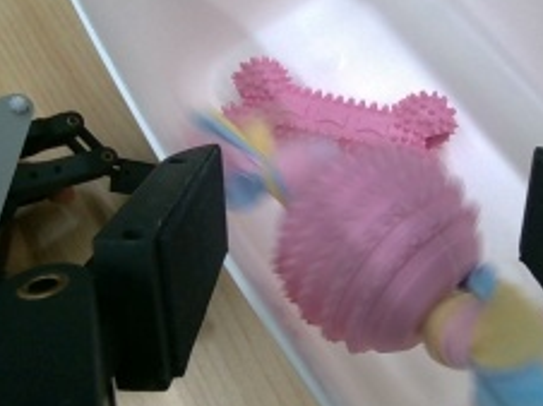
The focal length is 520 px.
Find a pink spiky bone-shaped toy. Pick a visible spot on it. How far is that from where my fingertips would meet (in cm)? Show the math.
Where the fingertips would meet: pixel (374, 195), depth ≈ 11.2 cm
Pink spiky bone-shaped toy: pixel (301, 111), depth ≈ 25.4 cm
Forward = object depth - fingertip depth = 25.4 - 11.2 = 14.2 cm
Right of the fingertips ≈ -2.4 cm
Down from the fingertips ≈ -3.3 cm
Distance = √(forward² + right² + down²) = √(14.2² + (-2.4)² + (-3.3)²) = 14.8 cm
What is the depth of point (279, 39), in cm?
30.7
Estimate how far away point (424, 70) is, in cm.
29.3
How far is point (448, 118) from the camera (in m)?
0.250
